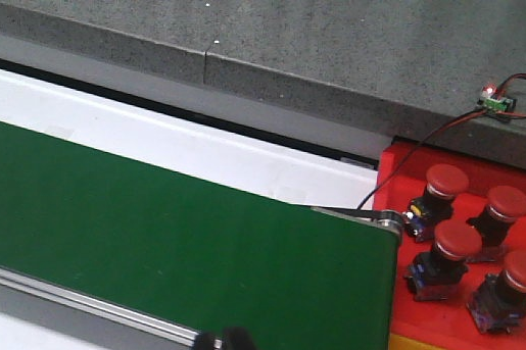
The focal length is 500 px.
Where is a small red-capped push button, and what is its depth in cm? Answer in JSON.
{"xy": [459, 242], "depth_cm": 41.2}
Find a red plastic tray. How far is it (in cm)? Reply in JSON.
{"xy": [442, 323], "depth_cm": 44.8}
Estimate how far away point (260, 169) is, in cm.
56.9
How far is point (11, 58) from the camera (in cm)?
66.3
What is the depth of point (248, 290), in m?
0.376
